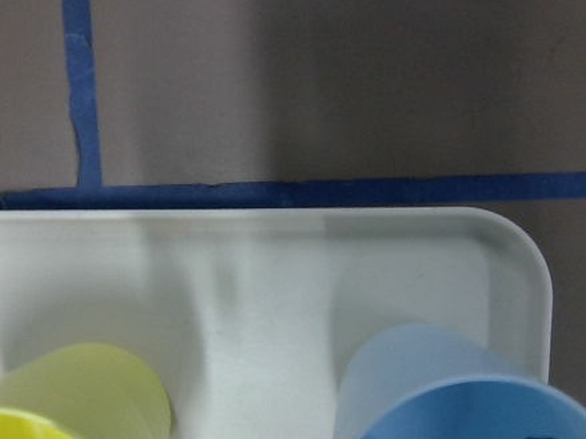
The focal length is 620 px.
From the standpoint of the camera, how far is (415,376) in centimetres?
16.5

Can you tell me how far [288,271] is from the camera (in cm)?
23.0

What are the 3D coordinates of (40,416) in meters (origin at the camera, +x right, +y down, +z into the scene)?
(-0.061, 0.048, 0.150)

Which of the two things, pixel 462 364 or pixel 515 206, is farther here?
pixel 515 206

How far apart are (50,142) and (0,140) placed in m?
0.018

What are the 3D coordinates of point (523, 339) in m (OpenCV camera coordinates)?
(0.087, 0.045, 0.231)

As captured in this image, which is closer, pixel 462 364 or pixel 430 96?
pixel 462 364

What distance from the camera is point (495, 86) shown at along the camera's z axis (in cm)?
22.6

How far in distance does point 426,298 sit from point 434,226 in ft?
0.090

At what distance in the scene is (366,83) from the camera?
226mm

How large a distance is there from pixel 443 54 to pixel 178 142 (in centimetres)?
10.1

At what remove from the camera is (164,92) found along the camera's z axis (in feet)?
0.740

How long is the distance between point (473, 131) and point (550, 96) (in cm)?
3.1

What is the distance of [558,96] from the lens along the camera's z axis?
22.7 centimetres

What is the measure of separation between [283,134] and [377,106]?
36 millimetres

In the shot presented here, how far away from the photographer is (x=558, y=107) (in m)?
0.227

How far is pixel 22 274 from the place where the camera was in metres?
0.229

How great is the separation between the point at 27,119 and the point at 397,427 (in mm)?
178

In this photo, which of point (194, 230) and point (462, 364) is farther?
point (194, 230)

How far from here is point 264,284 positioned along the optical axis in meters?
0.230

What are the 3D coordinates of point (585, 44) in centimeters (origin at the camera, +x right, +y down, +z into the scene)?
(10.6, -6.4, 22.5)
